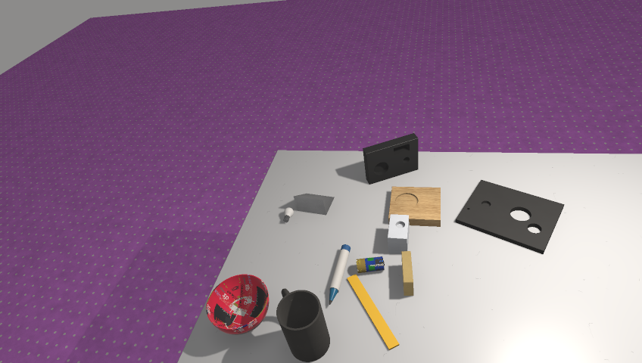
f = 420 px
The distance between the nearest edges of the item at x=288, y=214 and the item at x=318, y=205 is 1.0 centimetres.
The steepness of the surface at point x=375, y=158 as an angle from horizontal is 90 degrees.
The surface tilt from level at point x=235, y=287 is 69 degrees.
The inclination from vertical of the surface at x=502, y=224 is 90 degrees.
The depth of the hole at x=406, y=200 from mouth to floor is 0.4 centimetres.
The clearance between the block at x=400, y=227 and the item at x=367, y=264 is 2.3 centimetres.
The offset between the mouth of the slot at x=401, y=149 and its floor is 1.8 centimetres.
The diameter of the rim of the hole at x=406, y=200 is 4.8 centimetres.
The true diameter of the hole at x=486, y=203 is 1.8 centimetres.
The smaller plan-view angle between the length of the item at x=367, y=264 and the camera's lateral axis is 1 degree.
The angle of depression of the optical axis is 40 degrees.
